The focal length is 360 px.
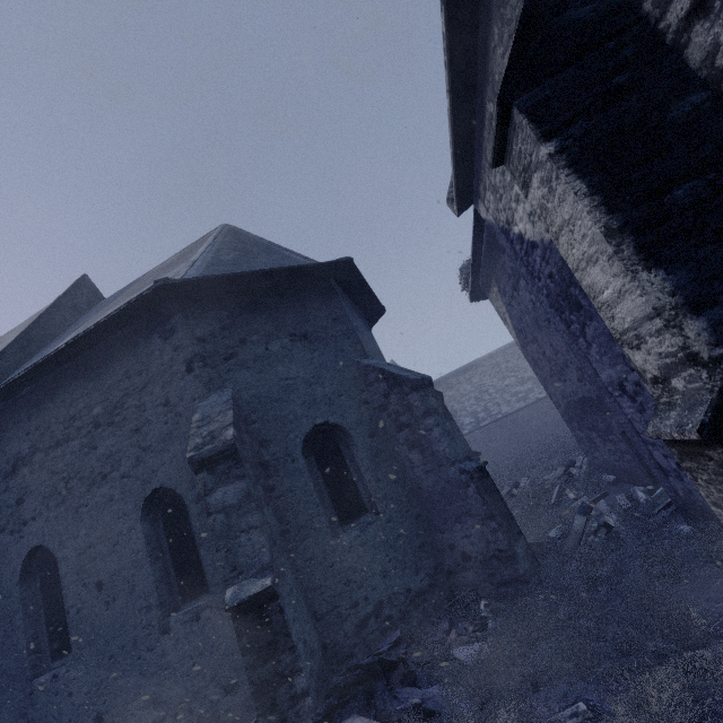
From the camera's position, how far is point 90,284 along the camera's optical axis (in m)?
13.6

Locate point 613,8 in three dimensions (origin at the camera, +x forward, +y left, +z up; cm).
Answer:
(250, -175, 245)

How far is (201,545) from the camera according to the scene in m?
5.84

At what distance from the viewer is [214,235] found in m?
10.3

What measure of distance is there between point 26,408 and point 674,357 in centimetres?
1036

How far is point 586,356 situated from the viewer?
6.01 meters

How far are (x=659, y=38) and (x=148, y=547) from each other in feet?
28.2

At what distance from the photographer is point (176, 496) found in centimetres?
637

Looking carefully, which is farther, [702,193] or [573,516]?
[573,516]

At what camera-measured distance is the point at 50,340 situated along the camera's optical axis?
10.9 metres

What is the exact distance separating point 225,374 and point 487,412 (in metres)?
27.9

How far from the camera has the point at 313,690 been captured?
4.16 m

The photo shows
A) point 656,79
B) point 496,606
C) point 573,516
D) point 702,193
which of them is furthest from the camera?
point 573,516

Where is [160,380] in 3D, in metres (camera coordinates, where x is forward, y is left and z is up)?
(6.70, 3.71, -0.35)

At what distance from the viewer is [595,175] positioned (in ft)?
7.77

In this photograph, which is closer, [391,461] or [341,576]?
[341,576]

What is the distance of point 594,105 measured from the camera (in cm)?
245

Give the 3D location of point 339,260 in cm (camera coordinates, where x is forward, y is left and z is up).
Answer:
(795, 48, 222)

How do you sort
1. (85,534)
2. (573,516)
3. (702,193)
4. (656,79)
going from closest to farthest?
1. (702,193)
2. (656,79)
3. (85,534)
4. (573,516)

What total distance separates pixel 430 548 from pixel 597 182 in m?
6.17

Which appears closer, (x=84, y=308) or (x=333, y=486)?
(x=333, y=486)

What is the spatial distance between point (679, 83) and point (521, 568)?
6.11 metres

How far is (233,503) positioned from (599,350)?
575 centimetres
